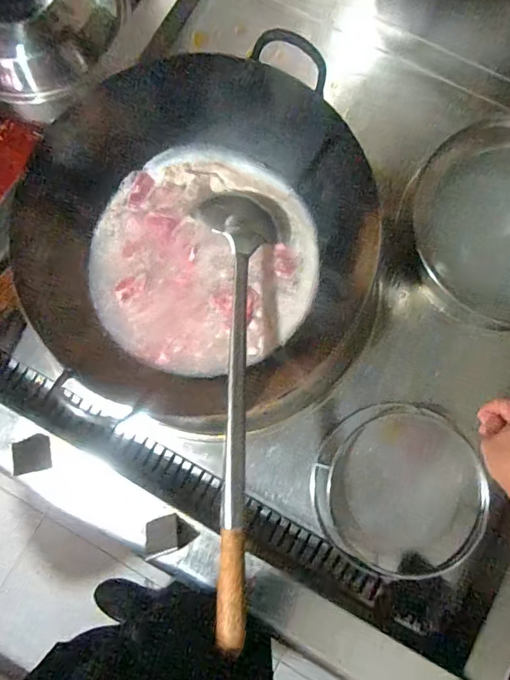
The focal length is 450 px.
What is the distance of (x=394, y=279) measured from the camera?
688mm

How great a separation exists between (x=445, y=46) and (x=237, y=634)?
0.888m

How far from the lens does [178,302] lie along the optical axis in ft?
1.905

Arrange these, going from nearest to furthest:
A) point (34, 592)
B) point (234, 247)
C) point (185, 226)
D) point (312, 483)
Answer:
point (234, 247) → point (185, 226) → point (312, 483) → point (34, 592)

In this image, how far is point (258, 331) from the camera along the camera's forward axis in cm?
57.1

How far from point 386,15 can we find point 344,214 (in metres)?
0.448

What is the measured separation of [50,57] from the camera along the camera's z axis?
0.826 metres

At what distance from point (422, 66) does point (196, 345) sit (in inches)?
24.29

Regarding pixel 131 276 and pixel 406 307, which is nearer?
pixel 131 276

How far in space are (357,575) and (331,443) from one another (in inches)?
7.32

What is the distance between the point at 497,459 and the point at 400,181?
450mm

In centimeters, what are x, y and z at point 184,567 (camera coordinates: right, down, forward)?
(-8.8, 28.3, 55.9)

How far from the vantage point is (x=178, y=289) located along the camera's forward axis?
22.98 inches

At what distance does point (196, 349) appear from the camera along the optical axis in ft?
1.865

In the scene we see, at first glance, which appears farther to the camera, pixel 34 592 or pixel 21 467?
pixel 34 592

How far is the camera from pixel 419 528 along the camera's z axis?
0.662 meters

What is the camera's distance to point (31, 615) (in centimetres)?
130.7

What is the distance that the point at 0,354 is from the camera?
68.6cm

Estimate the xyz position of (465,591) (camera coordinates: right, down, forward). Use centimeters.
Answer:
(27.8, 33.2, 59.3)

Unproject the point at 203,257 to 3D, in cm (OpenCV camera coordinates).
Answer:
(-6.7, -10.7, 58.0)

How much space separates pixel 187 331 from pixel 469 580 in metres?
0.495

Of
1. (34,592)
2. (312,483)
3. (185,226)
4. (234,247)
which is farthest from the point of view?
(34,592)

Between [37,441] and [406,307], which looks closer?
[37,441]
